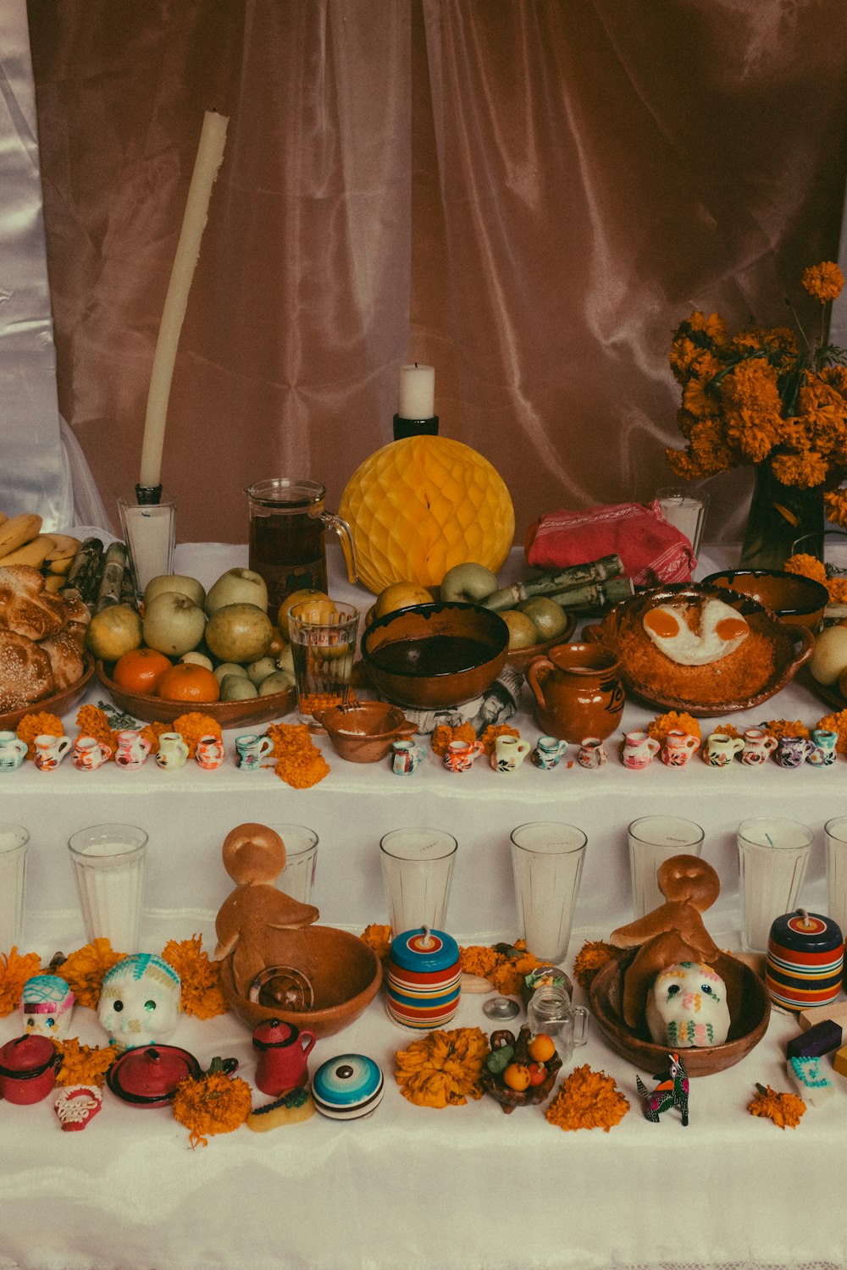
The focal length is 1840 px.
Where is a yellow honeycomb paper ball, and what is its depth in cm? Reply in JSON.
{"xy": [425, 512], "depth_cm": 224.1}
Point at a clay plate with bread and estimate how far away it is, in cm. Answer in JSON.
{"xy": [712, 678], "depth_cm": 200.7}
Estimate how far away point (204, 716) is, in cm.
193.7
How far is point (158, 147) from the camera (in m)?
2.918
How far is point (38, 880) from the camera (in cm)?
194.0
